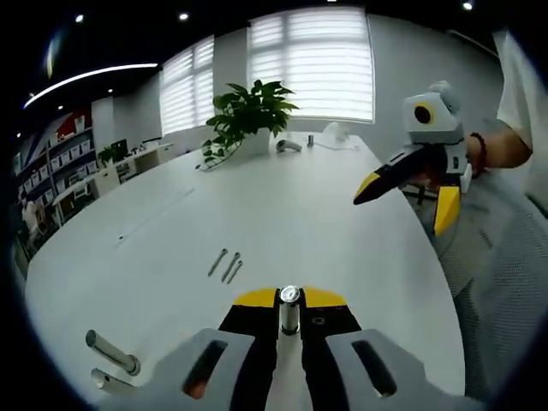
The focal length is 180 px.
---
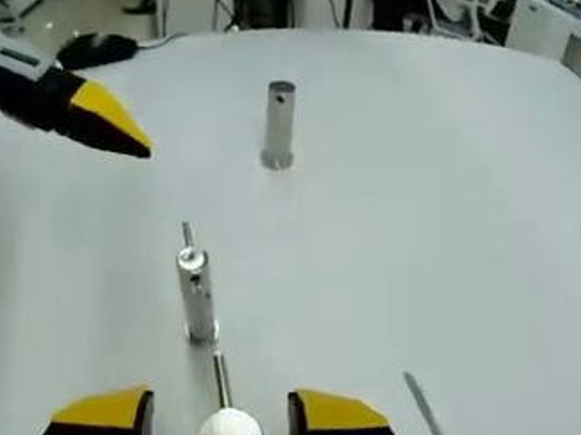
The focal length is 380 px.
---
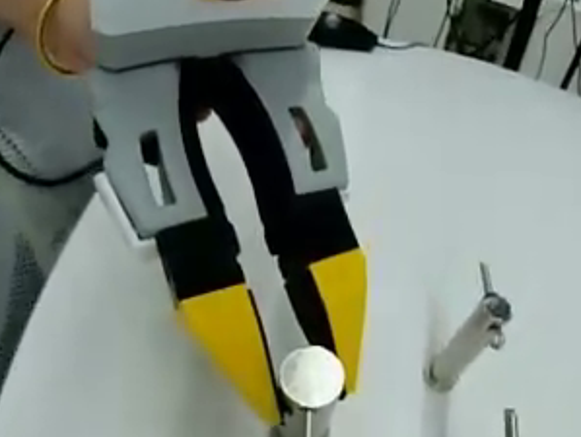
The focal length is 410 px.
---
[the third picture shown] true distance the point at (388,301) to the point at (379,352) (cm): 3.1
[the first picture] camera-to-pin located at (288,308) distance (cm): 11.3
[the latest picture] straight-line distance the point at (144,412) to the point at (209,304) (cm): 8.6
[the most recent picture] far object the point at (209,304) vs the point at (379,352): point at (379,352)
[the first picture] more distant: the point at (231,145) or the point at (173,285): point at (231,145)
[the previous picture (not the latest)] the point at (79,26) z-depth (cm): 276.6
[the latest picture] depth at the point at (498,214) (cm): 26.6
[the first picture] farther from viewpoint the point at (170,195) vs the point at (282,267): point at (170,195)
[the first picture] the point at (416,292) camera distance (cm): 16.2
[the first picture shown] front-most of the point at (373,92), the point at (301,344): point at (301,344)
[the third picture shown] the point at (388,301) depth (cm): 20.8
